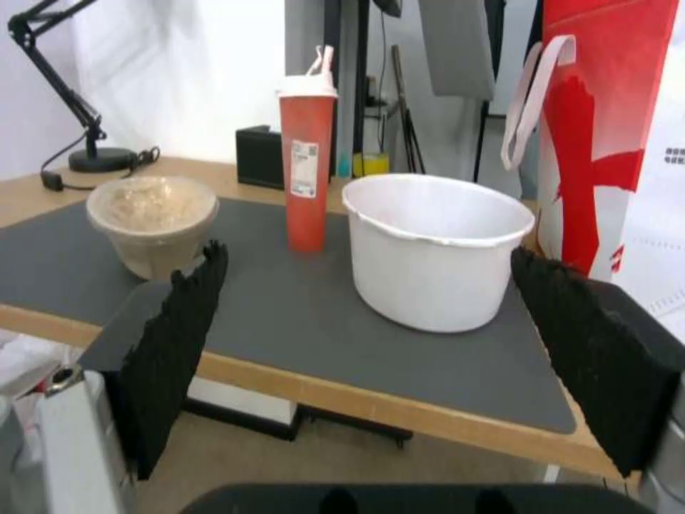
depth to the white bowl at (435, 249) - 33.7 cm
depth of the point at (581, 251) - 39.9 cm
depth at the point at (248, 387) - 34.2 cm
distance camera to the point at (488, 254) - 34.5 cm
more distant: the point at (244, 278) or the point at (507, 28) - the point at (507, 28)
